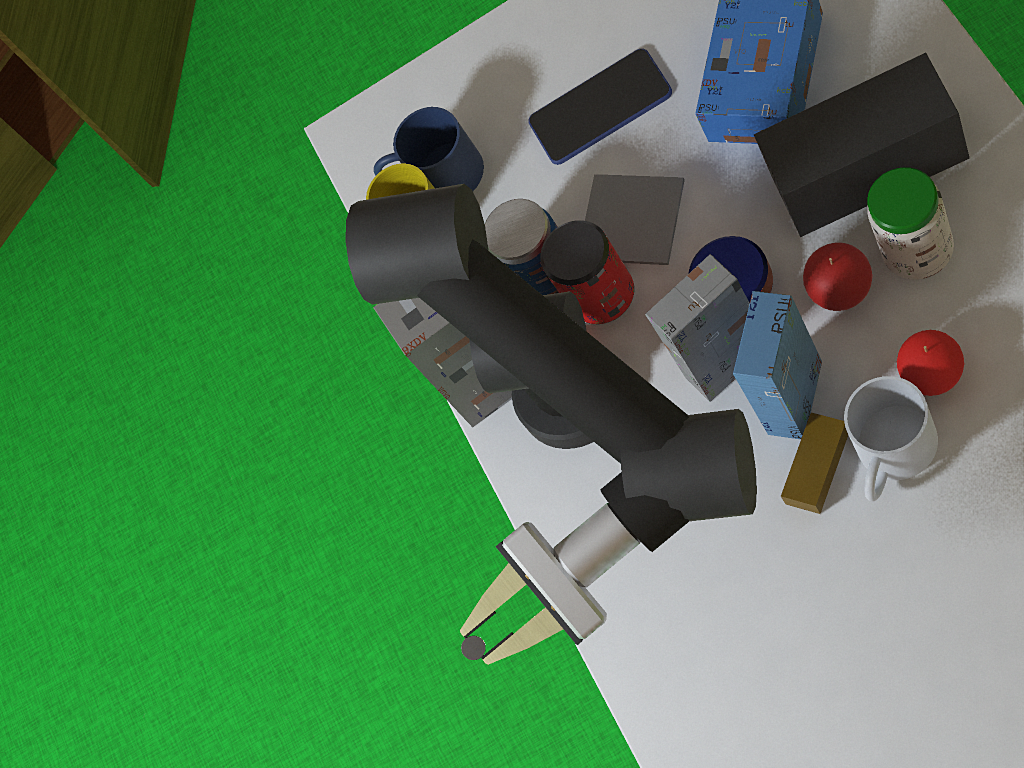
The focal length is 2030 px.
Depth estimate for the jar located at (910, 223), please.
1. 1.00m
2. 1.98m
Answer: 2.
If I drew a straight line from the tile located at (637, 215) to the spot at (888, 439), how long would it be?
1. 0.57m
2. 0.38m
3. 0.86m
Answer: 2.
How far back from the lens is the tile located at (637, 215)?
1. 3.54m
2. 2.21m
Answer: 2.
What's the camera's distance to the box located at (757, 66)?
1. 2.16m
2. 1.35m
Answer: 1.
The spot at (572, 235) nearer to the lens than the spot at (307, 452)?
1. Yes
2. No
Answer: 1.
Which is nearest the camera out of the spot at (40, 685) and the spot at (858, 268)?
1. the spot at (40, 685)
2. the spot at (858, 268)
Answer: 2.
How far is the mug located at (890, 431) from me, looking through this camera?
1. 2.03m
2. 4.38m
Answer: 1.
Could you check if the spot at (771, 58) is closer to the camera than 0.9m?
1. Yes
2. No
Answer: 2.
